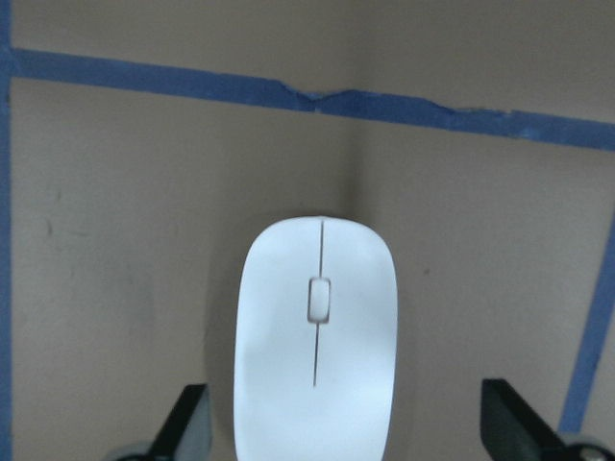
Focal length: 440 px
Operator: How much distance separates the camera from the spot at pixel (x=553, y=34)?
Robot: 6.3 in
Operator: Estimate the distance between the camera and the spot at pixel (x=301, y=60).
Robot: 6.3 in
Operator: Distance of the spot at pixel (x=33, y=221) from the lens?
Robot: 6.8 in
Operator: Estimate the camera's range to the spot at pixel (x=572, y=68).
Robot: 6.3 in
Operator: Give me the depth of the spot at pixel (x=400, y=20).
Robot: 6.2 in
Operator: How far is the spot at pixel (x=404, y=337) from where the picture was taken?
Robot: 7.2 in
